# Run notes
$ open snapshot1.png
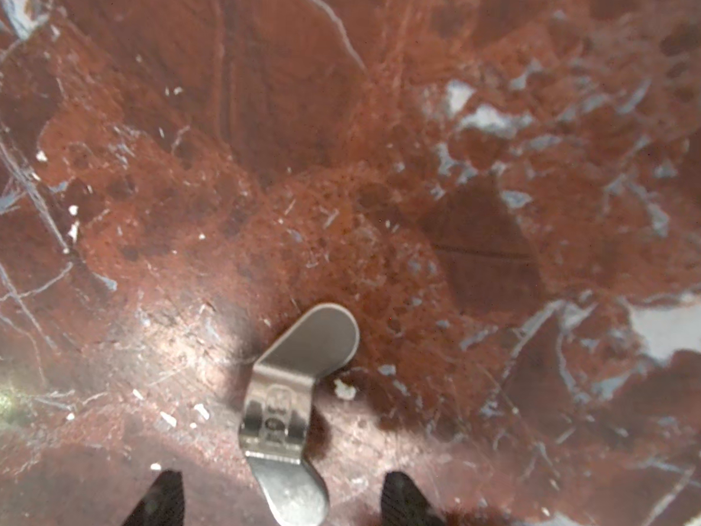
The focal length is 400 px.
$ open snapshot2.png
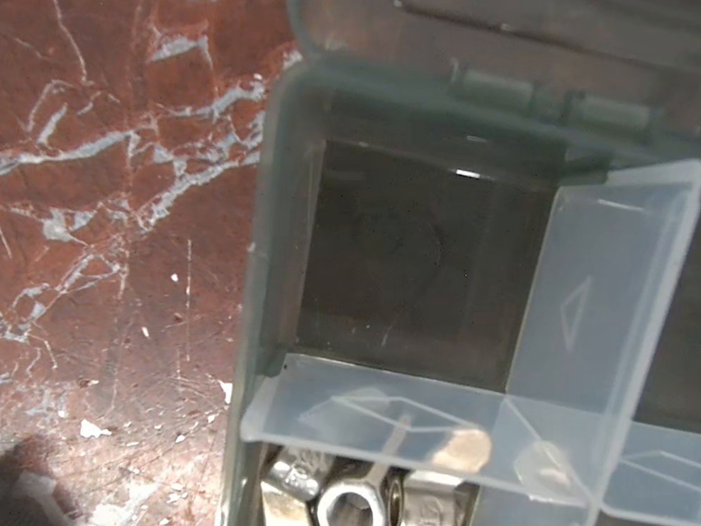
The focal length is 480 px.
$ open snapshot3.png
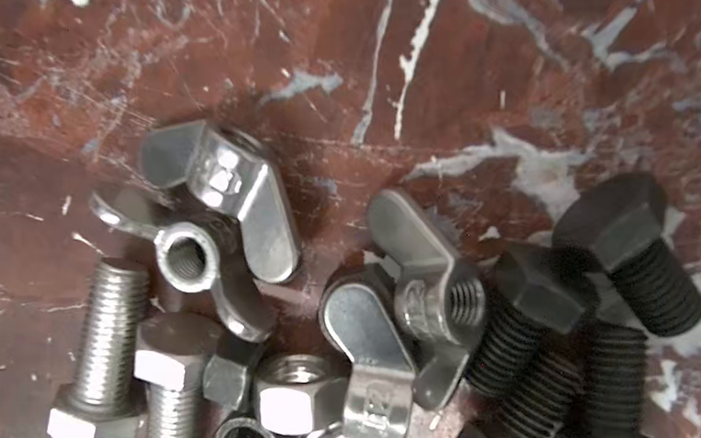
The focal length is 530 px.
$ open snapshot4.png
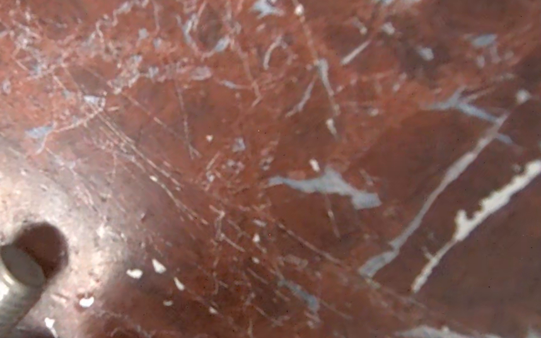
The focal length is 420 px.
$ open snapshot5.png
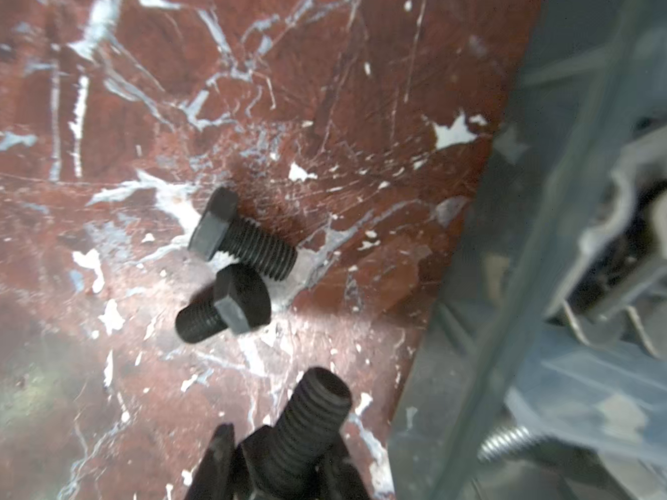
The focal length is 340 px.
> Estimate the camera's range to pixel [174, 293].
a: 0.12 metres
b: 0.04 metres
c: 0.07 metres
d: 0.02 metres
a
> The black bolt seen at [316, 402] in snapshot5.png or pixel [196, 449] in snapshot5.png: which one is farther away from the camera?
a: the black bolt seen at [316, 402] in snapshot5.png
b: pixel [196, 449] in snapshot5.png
b
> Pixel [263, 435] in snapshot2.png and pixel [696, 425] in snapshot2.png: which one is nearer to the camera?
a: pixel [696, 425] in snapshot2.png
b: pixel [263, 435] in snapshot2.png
b
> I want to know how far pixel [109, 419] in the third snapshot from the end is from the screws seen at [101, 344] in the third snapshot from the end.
0.02 metres
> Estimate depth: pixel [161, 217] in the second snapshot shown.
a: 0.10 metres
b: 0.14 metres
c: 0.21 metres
b
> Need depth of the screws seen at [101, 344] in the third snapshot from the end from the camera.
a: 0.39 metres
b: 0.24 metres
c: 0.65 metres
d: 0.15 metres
d
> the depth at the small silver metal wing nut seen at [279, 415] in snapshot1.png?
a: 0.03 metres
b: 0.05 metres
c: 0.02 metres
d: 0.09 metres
d
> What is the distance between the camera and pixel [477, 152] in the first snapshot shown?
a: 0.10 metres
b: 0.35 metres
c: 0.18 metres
a
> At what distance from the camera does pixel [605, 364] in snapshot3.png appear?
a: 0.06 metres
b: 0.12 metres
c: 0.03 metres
b
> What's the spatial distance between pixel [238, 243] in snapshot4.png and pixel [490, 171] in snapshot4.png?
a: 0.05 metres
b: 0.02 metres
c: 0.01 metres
a
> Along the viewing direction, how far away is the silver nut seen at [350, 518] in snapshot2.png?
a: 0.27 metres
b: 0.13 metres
b
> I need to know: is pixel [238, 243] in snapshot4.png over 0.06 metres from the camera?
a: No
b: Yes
b
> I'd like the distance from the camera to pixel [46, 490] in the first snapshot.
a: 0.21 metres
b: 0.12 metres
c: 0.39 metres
b
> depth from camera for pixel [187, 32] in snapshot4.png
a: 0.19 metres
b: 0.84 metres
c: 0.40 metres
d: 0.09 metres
d
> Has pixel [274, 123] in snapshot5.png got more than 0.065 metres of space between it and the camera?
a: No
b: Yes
b
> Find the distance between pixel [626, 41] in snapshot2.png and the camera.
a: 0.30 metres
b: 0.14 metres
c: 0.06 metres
b
